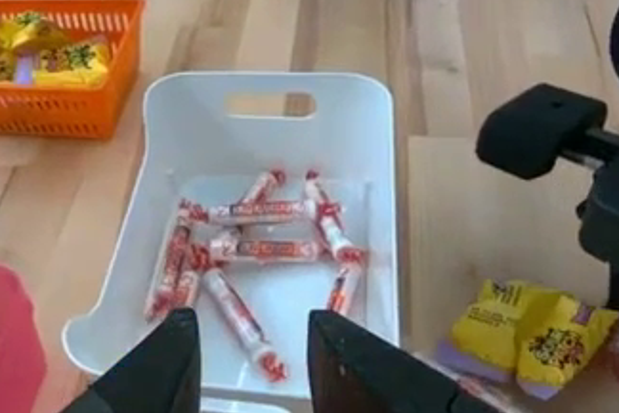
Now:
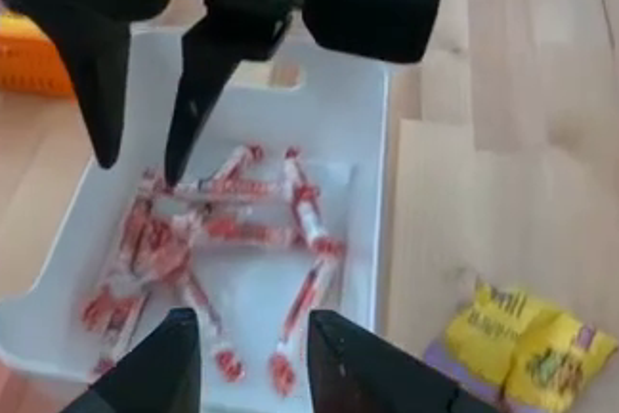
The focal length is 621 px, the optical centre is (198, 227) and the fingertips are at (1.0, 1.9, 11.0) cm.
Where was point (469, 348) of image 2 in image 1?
[474, 339]
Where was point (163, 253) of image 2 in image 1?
[204, 272]
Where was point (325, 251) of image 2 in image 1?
[349, 260]
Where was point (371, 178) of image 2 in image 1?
[385, 192]
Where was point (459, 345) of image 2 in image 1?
[465, 336]
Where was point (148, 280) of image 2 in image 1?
[192, 296]
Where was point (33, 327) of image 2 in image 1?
[101, 343]
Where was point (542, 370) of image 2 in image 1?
[543, 349]
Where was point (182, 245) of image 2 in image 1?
[220, 264]
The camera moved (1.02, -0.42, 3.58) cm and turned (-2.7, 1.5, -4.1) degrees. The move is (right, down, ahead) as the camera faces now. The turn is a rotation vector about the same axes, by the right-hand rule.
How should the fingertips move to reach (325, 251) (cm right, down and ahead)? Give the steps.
Same point in image 1: (349, 260)
Lens distortion: small
With the camera's turn undone = (349, 260) rotated by (2.7, -1.5, 4.1) degrees = (330, 241)
Parallax in y = 241 − 251 = -10 px
Pixels from centre = 241 − 227 = 14 px
Depth = (focal length × move down − pixels from centre × move ahead) / parallax = (621 × (-0.42) − 14 × 3.58) / (-10) = (-260.82 − 50.12) / (-10) = -310.94 / (-10) = 31.1 cm
Right of the camera = (x − centre x) × depth / focal length = (325 − 198) × 31.1 / 621 = 6.4 cm
Down from the camera = (y − centre y) × depth / focal length = (251 − 227) × 31.1 / 621 = 1.2 cm
Offset = (right, down, depth) − fingertips = (6.4, 1.2, 31.1) − (1.0, 1.9, 11.0) = (5.4, -0.7, 20.1) cm
If I closed now, would that point be between the fingertips? no
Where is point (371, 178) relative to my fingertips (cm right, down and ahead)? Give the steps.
Same point in image 1: (385, 192)
Lens distortion: small
With the camera's turn undone = (385, 192) rotated by (2.7, -1.5, 4.1) degrees = (371, 176)
Parallax in y = 176 − 178 = -2 px, too small to triangulate
Depth ≈ 26.9 cm
Right of the camera = (x − centre x) × depth / focal length = (371 − 198) × 26.9 / 621 = 7.5 cm
Down from the camera = (y − centre y) × depth / focal length = (178 − 227) × 26.9 / 621 = -2.1 cm
Offset = (right, down, depth) − fingertips = (7.5, -2.1, 26.9) − (1.0, 1.9, 11.0) = (6.5, -4.0, 15.9) cm
If I closed now, would that point be between the fingertips? no
